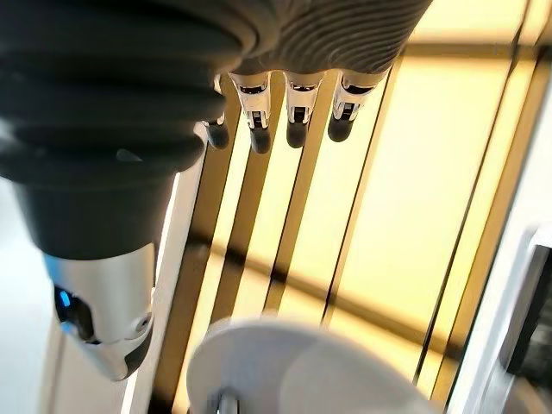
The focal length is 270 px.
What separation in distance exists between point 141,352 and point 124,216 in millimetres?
67

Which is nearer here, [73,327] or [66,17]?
[66,17]

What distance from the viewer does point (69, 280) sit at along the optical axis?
83mm

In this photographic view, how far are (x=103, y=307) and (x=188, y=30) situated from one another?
0.084 metres

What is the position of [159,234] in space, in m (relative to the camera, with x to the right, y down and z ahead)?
(-0.033, 0.004, 0.086)

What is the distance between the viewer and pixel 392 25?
0.260 ft

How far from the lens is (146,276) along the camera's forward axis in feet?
0.317

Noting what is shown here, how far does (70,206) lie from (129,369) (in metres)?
0.073

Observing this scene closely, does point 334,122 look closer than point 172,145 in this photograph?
No

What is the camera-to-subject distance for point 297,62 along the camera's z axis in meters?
0.086

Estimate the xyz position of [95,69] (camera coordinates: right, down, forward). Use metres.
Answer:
(-0.031, -0.028, 0.050)

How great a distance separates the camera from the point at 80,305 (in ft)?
0.288

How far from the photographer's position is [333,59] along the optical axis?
0.085 m

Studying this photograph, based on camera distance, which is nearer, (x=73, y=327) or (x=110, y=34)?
(x=110, y=34)

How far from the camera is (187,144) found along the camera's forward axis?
0.067 metres

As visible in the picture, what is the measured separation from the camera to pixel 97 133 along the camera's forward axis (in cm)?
5.6

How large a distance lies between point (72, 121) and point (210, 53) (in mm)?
31

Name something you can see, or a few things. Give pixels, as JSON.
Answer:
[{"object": "held plate", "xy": [294, 366]}]
